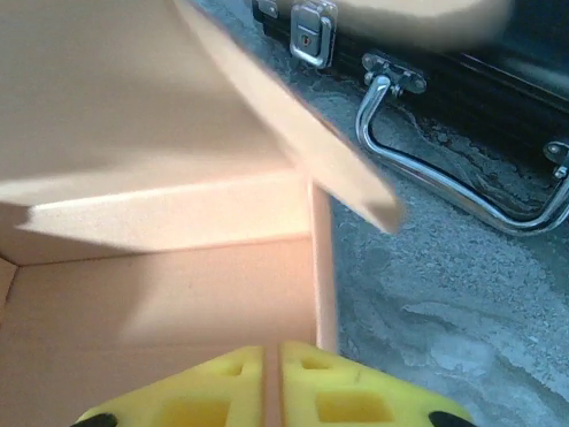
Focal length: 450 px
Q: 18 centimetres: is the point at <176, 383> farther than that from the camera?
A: no
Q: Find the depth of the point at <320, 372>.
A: about 7.9 centimetres
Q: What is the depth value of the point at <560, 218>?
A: about 19.3 centimetres
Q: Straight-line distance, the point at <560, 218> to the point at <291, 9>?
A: about 16.1 centimetres
